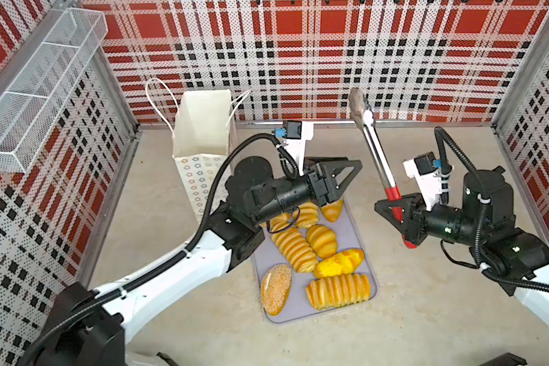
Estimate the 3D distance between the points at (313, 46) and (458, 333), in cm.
79.0
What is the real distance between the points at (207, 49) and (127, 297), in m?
0.781
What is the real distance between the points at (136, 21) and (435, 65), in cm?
82.7
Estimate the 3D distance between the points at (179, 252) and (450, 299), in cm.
65.0
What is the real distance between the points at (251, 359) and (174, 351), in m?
0.166
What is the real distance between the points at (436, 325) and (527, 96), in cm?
71.6
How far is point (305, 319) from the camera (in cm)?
84.8
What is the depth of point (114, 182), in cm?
115.7
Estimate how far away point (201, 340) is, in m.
0.831
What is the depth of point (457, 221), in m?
0.624
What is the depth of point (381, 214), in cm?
71.5
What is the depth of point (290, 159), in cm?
62.5
